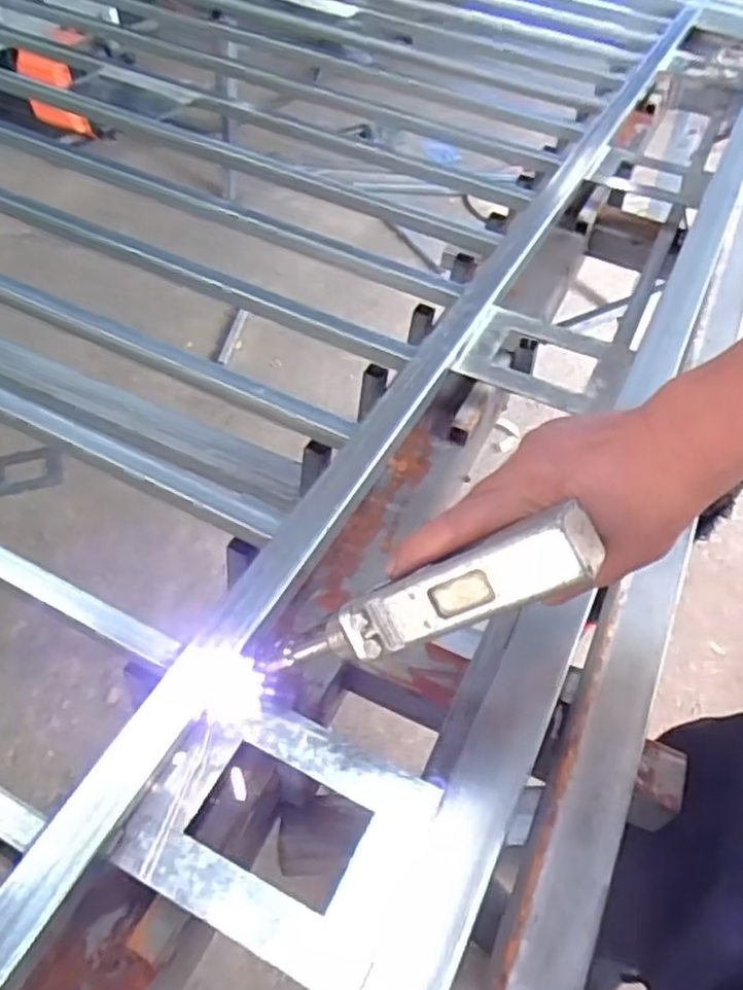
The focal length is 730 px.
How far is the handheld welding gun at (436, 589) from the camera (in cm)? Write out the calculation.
Edge pixels: (267, 672), (594, 527)
Physical size ≈ 18.8 cm
Apparent size = √((594 − 267)² + (672 − 527)²) = 358 px
Depth = focal length × physical size / apparent size = 730 × 18.8 / 358 = 38.3 cm
